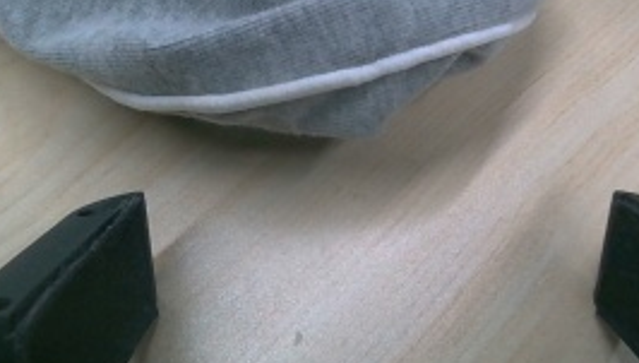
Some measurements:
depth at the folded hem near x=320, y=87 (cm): 8.8
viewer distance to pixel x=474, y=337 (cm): 9.8
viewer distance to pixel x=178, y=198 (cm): 11.1
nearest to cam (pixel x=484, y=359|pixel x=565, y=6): pixel x=484, y=359
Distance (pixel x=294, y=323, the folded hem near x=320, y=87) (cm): 4.5
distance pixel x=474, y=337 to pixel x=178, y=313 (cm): 5.7
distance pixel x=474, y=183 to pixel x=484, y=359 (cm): 3.7
